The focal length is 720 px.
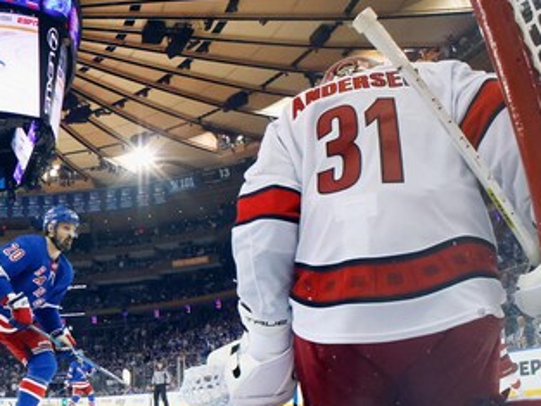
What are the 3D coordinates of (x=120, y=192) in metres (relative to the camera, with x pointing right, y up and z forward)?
(-5.80, 0.41, 27.24)

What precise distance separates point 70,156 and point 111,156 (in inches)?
82.6

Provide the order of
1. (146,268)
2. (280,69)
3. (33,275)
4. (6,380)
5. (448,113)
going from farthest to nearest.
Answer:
1. (146,268)
2. (6,380)
3. (280,69)
4. (33,275)
5. (448,113)

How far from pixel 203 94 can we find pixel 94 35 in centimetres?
315

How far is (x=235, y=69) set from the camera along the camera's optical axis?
13784 mm

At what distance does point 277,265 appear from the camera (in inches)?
81.1

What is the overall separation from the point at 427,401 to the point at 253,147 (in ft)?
72.8

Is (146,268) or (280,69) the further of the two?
(146,268)

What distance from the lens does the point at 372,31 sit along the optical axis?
5.17ft

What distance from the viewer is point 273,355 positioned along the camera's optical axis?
2070mm

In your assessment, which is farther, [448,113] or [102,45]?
[102,45]

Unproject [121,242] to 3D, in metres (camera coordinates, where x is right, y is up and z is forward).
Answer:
(-6.38, -1.70, 30.25)

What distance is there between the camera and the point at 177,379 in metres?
19.0

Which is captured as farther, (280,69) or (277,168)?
(280,69)

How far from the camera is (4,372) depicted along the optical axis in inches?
968

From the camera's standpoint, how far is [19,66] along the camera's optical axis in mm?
9509

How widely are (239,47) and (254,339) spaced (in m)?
11.1

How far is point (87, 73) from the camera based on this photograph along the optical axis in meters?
13.1

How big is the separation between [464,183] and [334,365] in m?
0.60

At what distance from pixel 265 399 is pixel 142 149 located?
52.1ft

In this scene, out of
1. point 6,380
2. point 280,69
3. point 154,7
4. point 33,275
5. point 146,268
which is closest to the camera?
point 33,275

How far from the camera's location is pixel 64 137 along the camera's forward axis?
17.1m

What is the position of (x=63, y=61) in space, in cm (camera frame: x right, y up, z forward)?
(-300, 206, 1020)
